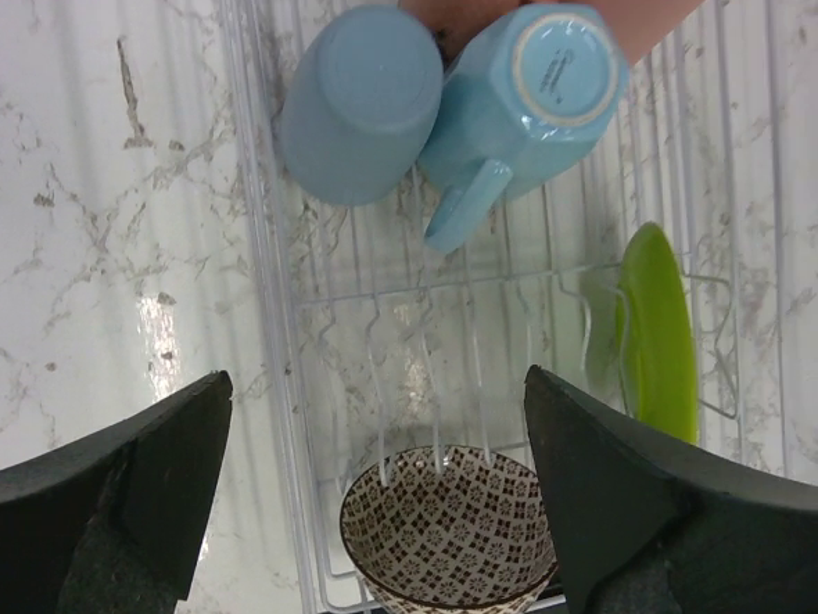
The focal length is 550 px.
Stitching this image onto the left end of a panorama, would the light-blue mug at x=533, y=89 sit nearer the stitch line than the far edge? -> yes
If you stood behind the camera looking the way it points, which hand would be on the side of the light-blue mug: right or left? -> right
